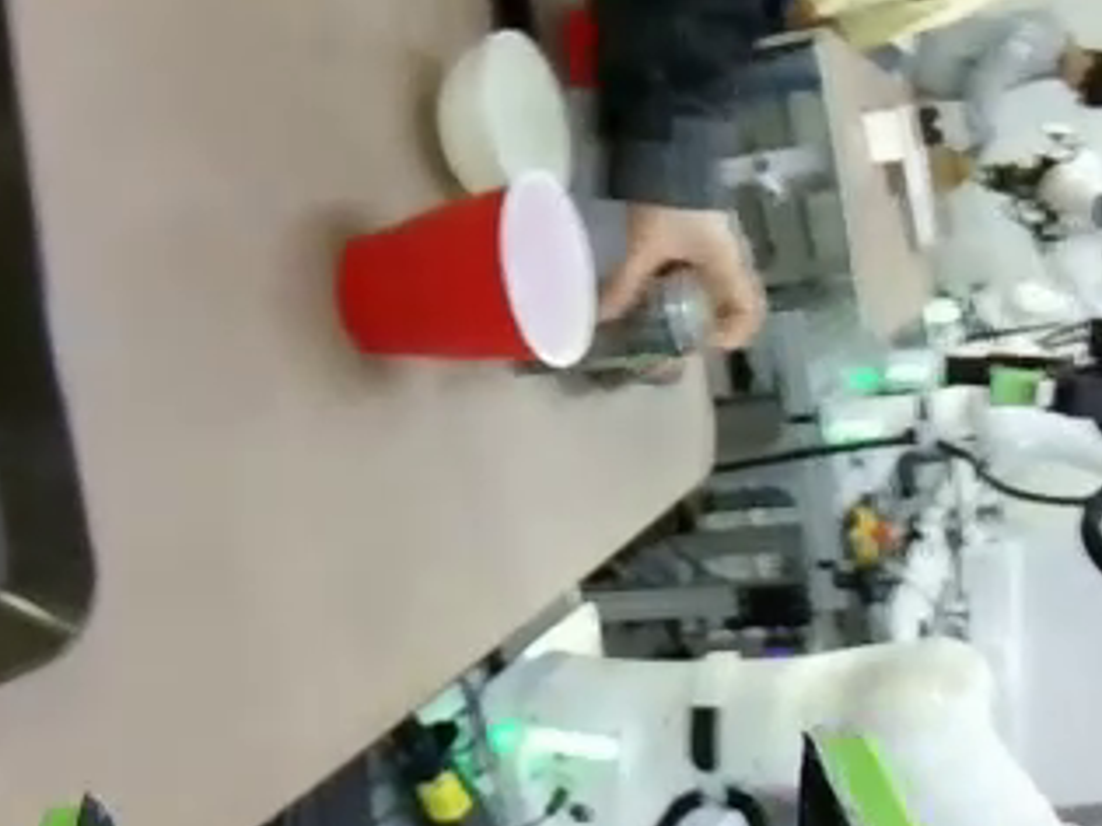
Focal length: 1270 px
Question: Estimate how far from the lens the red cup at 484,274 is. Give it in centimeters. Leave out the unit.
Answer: 62.1

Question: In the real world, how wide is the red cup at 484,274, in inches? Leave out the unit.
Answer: 3.2

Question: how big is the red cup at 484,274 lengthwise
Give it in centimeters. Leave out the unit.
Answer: 14.1

